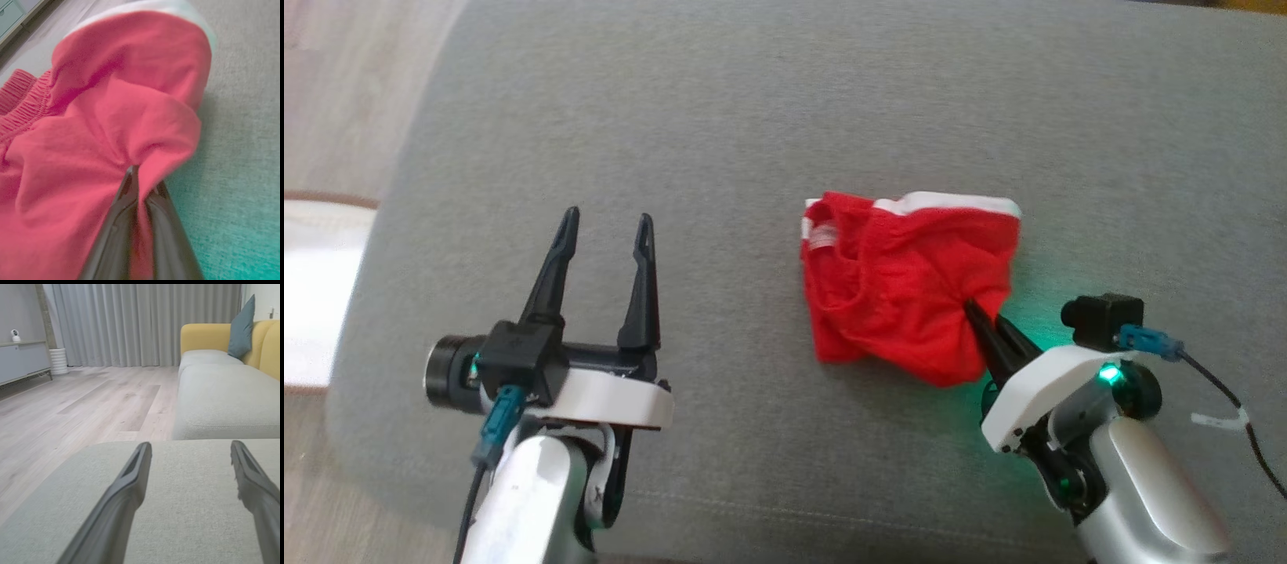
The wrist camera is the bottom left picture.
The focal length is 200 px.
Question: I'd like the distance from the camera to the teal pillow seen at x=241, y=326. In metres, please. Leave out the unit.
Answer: 1.62

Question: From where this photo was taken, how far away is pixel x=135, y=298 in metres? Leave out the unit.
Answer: 3.41

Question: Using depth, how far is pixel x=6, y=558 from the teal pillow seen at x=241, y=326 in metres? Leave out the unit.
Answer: 1.98

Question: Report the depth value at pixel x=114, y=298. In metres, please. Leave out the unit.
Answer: 3.47

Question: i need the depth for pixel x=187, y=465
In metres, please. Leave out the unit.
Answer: 0.36

